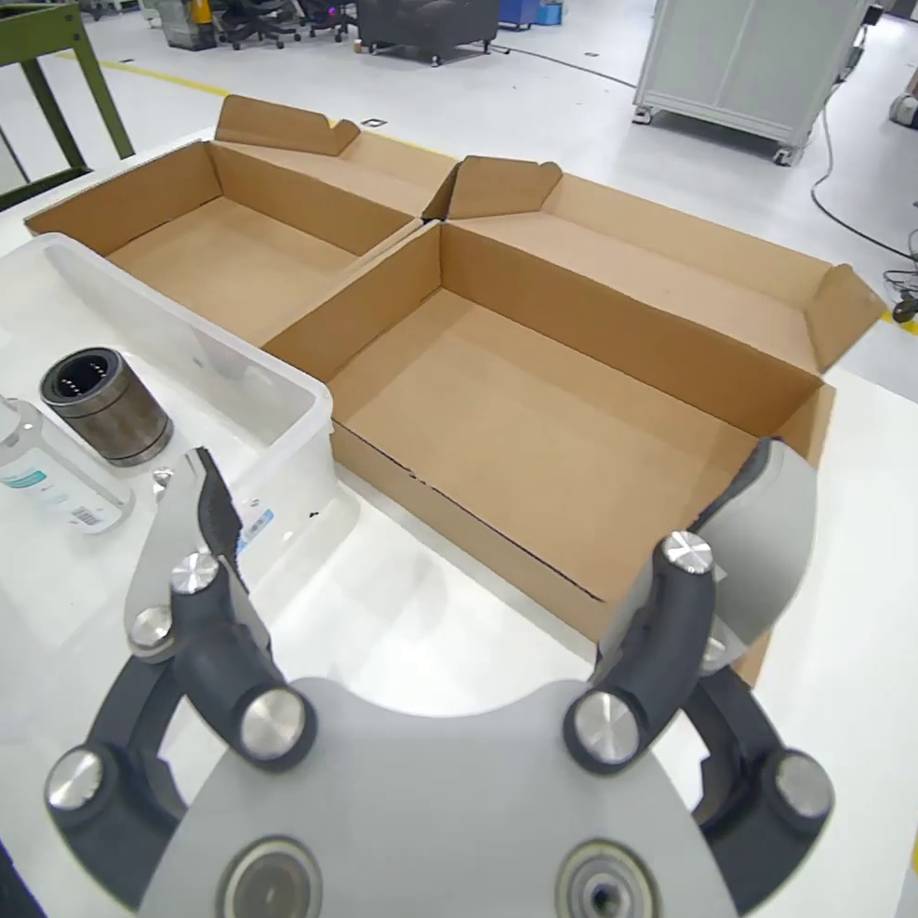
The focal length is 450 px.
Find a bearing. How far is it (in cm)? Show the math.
Pixel: (105, 404)
Opposite edges: (66, 356), (147, 460)
Size in the image = sqrt((147 - 66)**2 + (460 - 356)**2) = 132 px
True size ~ 8.4 cm
Distance from the camera = focal length * true size / size in the image = 450 * 8.4 / 132 = 28.6 cm
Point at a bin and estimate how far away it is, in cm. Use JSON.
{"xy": [160, 319], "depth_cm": 29.4}
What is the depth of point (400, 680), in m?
0.24
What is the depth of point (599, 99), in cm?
275.1
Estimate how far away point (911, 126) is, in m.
2.84
